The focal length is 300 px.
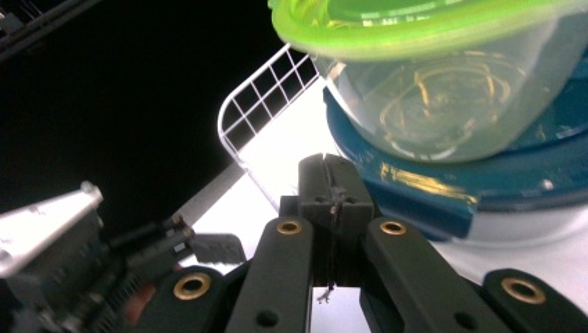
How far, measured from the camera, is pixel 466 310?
0.156 ft

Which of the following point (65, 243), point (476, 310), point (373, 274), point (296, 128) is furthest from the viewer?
point (296, 128)

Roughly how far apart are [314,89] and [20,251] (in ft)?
0.87

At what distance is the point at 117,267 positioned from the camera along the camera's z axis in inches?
7.89

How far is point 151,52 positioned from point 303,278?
3.334 feet

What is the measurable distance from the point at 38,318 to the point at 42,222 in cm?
5.4

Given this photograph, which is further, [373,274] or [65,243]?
[65,243]

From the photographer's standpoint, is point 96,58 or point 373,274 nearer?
point 373,274

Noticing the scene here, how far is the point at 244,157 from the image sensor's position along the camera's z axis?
288 mm

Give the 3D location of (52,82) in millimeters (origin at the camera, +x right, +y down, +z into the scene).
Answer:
(-617, -214, 764)

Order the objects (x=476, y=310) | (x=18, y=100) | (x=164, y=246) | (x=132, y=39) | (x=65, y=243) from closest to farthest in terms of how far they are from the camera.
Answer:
(x=476, y=310) → (x=65, y=243) → (x=164, y=246) → (x=18, y=100) → (x=132, y=39)

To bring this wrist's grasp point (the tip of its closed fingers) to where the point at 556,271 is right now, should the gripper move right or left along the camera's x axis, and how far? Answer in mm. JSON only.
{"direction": "right", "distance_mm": 241}

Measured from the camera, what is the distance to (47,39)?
742 millimetres

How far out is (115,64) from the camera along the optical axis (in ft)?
2.78

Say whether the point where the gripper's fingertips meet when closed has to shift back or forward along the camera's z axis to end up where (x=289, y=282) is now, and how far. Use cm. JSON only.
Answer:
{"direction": "back", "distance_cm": 5.8}

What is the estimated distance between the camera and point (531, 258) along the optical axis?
29.9cm

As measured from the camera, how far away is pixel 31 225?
16.8 cm

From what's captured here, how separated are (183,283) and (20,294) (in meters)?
0.17

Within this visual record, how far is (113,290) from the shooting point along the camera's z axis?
19.4 cm

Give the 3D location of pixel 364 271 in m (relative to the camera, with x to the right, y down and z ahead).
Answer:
(0.018, 0.027, 0.076)

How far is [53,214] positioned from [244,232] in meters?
0.34

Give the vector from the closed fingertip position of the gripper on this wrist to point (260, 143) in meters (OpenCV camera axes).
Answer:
(-0.041, -0.028, 0.182)

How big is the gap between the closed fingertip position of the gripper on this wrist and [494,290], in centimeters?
6.7

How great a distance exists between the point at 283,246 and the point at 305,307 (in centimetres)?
1.8

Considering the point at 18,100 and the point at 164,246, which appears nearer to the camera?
the point at 164,246

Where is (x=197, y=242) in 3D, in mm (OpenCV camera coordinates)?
(-69, 55, 217)

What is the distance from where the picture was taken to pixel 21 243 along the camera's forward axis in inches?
6.32
